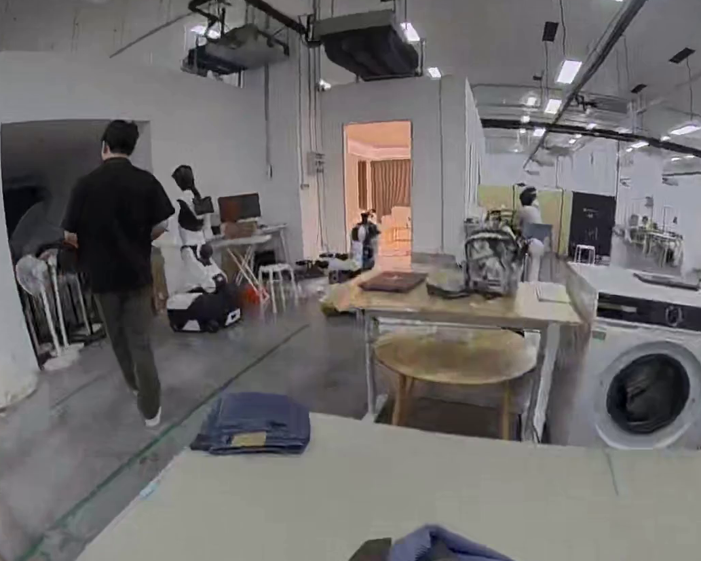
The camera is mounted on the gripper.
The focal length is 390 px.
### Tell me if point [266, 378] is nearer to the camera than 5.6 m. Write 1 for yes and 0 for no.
1

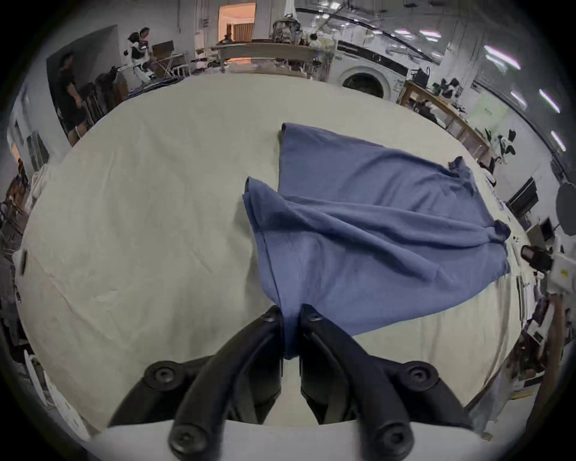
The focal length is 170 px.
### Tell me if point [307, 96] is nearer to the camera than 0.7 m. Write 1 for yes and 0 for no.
1

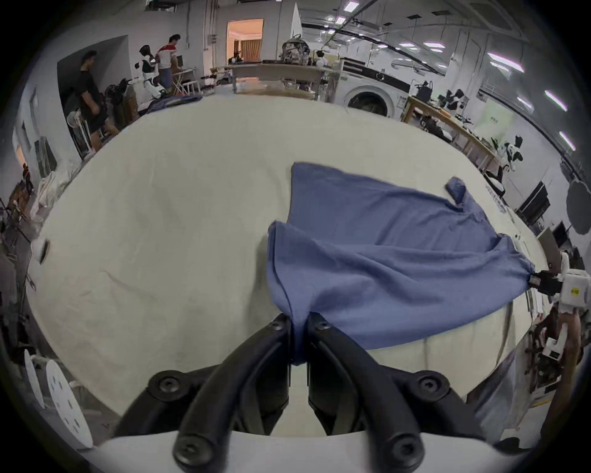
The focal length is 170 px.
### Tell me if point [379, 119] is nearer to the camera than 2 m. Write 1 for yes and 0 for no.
1

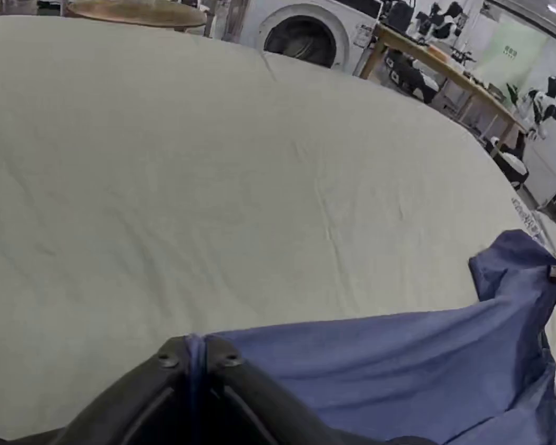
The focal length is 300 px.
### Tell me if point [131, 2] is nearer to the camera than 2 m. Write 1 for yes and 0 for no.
1

